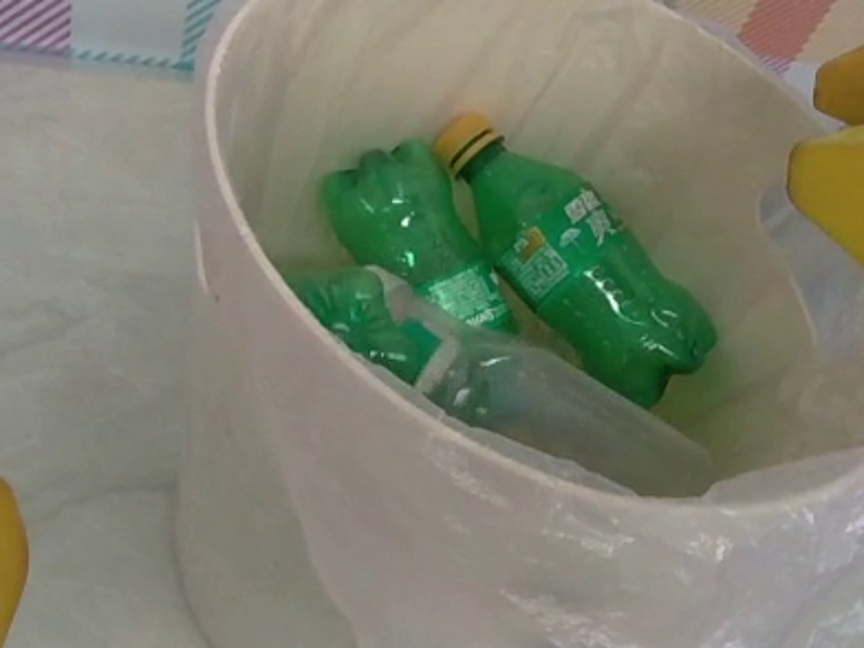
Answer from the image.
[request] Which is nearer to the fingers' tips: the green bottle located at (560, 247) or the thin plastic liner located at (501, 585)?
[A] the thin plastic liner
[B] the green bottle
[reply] A
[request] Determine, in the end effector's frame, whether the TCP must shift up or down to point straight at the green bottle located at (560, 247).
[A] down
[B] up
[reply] A
